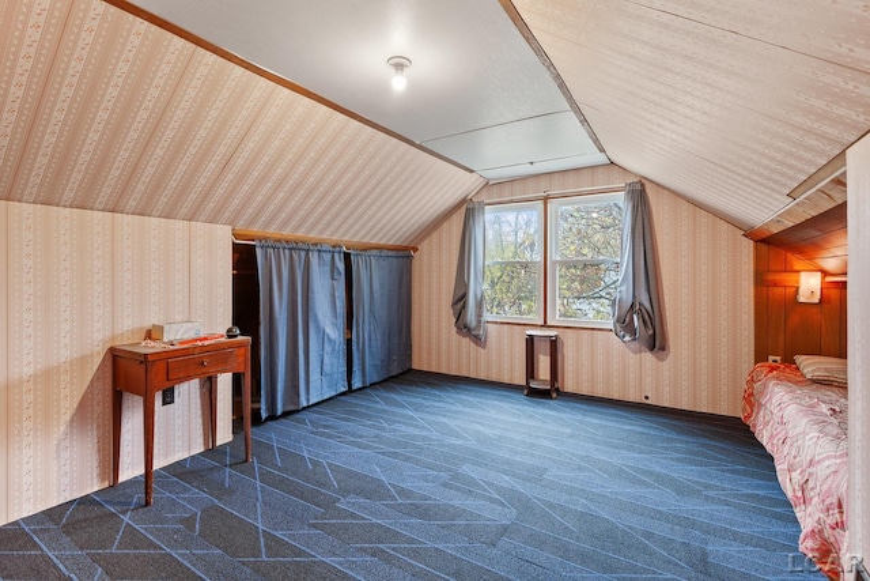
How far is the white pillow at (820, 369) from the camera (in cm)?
292.0
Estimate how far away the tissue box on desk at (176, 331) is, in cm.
271.3
